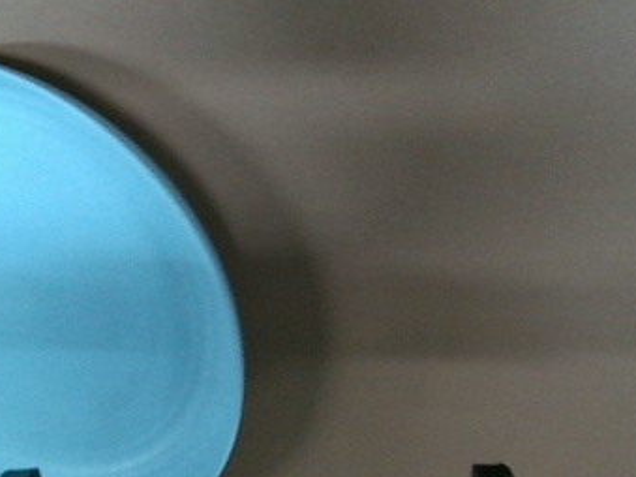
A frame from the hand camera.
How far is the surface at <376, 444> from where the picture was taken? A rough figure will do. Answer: 27 centimetres
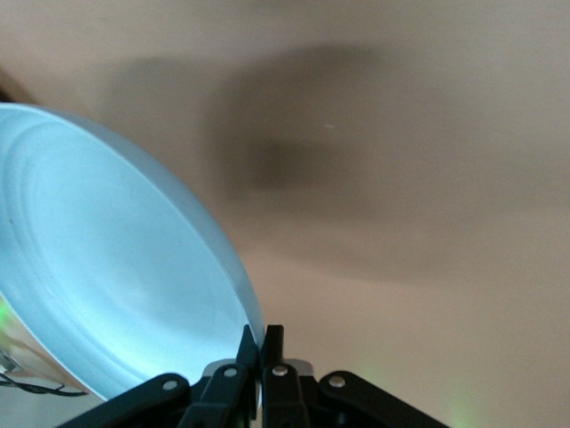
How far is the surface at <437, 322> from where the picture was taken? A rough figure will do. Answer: 34 centimetres
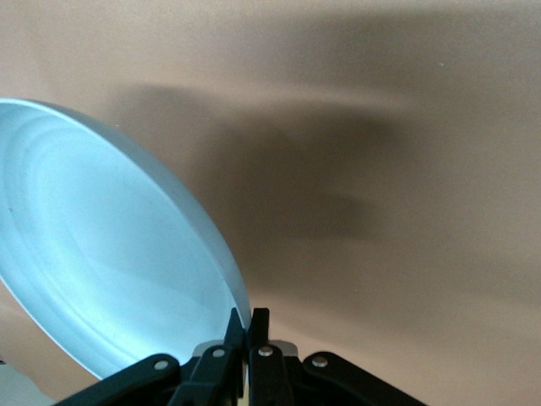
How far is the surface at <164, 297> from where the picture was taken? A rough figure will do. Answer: 19 centimetres
